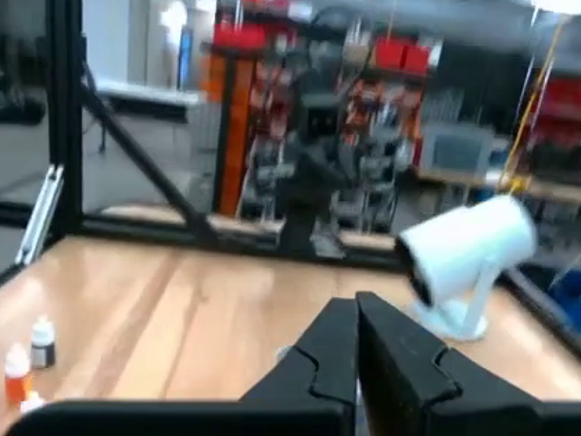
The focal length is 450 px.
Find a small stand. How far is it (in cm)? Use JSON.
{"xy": [455, 321], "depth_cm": 59.1}
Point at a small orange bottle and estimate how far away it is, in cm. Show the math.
Position in the image: (18, 370)
Edges: (18, 345), (18, 406)
Size in pixels = 406 - 345 = 61 px
Real size ≈ 5.1 cm
Depth = focal length * real size / size in pixels = 450 * 5.1 / 61 = 37.6 cm
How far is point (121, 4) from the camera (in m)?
4.067
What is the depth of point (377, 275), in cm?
73.6
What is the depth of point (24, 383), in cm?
36.9
